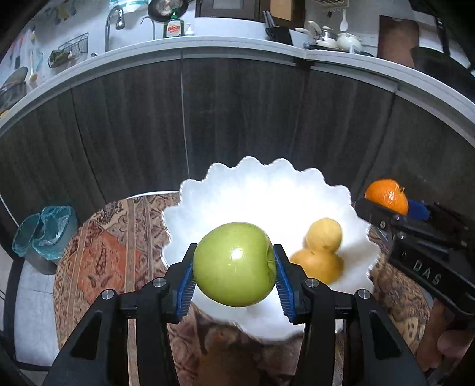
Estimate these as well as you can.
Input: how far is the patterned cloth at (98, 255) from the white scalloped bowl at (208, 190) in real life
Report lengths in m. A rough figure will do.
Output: 0.21 m
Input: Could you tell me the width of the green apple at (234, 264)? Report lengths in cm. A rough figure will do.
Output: 4 cm
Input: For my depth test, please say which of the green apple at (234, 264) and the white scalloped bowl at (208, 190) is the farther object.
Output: the white scalloped bowl
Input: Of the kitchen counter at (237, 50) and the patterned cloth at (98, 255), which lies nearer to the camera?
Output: the patterned cloth
